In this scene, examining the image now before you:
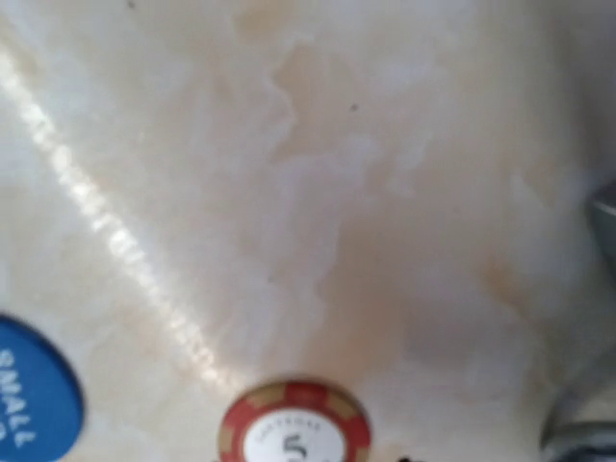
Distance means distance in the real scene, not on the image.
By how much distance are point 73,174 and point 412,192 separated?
0.075 meters

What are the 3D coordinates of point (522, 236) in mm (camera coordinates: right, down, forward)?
(50, 1, 107)

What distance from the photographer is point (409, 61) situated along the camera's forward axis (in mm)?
96

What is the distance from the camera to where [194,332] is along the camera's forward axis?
0.374 ft

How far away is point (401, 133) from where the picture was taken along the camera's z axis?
0.330 ft

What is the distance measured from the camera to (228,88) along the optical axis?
0.320 feet

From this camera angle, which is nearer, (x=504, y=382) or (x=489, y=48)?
(x=489, y=48)

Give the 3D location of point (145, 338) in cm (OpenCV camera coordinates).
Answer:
(-3.8, 2.6, 11.4)

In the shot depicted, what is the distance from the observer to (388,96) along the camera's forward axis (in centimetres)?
9.8

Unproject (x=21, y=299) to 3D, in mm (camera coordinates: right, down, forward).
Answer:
(-70, 17, 112)

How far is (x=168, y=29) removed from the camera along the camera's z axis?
94 millimetres

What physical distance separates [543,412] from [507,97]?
0.277ft

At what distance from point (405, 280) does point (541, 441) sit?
67 mm

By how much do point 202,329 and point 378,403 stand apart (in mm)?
48

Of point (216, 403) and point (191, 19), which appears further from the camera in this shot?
point (216, 403)

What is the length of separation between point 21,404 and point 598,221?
152 millimetres

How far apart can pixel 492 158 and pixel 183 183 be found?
2.64 inches

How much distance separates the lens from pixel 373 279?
4.34 inches

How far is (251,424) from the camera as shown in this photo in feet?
0.395

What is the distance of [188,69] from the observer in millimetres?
96
